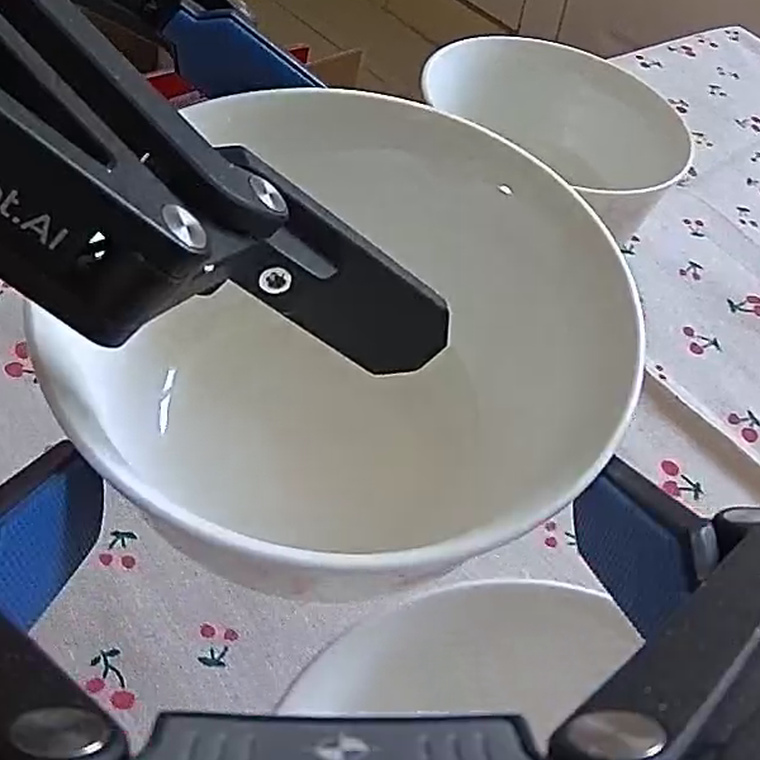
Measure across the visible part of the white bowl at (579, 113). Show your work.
Actual span ≈ 10.4 cm
Opposite edges: (464, 40), (668, 188)
Apparent span = √((668 - 464)² + (188 - 40)²) = 252 px
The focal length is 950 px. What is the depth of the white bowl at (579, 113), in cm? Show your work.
Distance = focal length × actual span / apparent span = 950 × 10.4 / 252 = 39.2 cm
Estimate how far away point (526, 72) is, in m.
0.40
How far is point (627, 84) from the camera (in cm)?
38.5
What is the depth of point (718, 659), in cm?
6.6
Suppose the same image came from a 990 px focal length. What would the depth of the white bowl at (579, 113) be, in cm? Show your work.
Distance = focal length × actual span / apparent span = 990 × 10.4 / 252 = 40.9 cm
